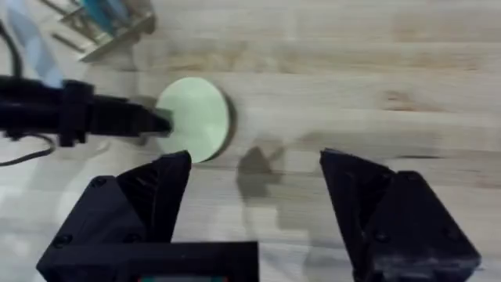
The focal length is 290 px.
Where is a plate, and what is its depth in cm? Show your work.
Location: (196, 117)
Opposite edges: (191, 77), (195, 162)
Size in pixels = sqrt((195 - 191)^2 + (162 - 77)^2) = 85 px
True size ≈ 11.8 cm
Depth = focal length * true size / size in pixels = 290 * 11.8 / 85 = 40.3 cm
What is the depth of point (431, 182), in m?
0.354
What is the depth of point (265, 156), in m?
0.381
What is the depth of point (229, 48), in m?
0.398
